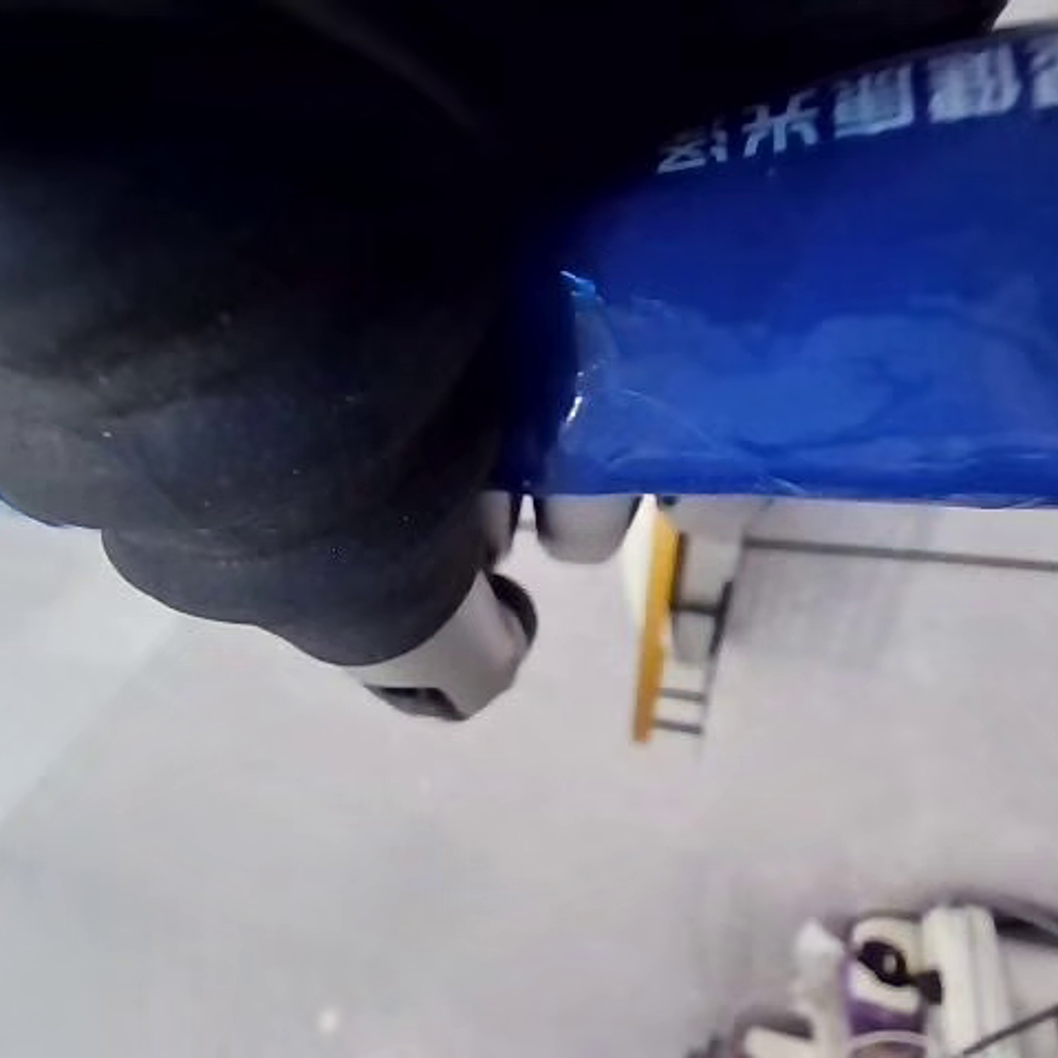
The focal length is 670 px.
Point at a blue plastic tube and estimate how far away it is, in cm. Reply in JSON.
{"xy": [891, 331], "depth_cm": 6.5}
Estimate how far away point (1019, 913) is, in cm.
69.0
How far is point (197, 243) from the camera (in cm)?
4.8
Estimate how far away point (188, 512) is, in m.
0.065
